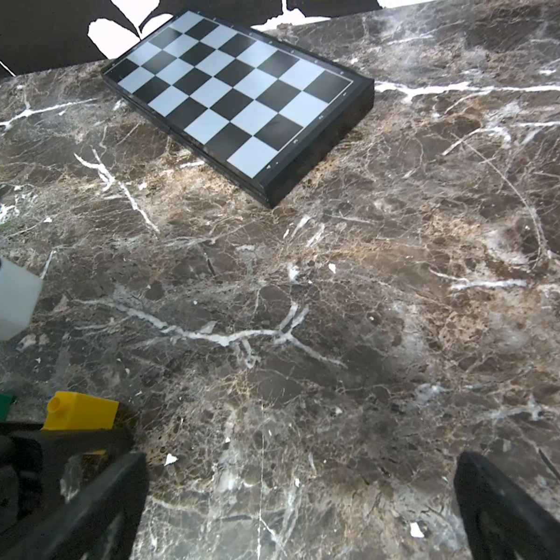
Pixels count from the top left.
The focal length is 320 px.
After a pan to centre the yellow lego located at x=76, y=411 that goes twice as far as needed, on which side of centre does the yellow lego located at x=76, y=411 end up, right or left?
right

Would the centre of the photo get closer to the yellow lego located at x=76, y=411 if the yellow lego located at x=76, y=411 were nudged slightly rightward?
yes

